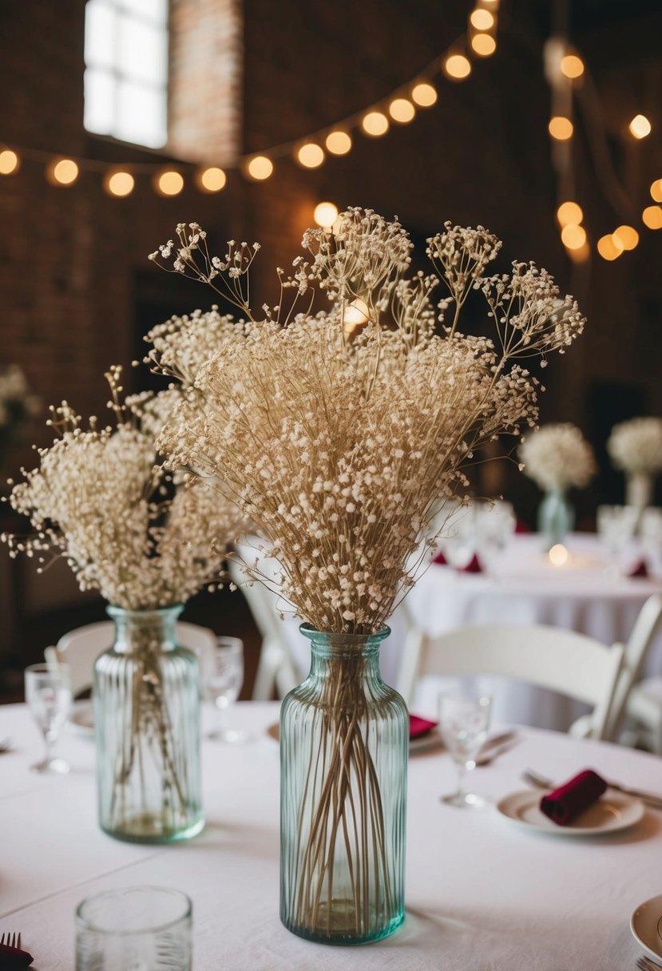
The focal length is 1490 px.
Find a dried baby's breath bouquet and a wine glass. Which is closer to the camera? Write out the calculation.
Dried baby's breath bouquet: pixel (558, 457), depth ≈ 370.2 cm
Wine glass: pixel (464, 740), depth ≈ 166.7 cm
Comparison: 166.7 < 370.2
Closer: wine glass
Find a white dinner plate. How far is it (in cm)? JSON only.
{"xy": [582, 824], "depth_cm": 161.3}
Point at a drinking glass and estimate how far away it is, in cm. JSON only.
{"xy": [49, 709], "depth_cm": 175.7}
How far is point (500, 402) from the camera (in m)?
1.35
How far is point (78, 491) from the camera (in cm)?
156.0
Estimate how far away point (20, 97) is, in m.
4.88
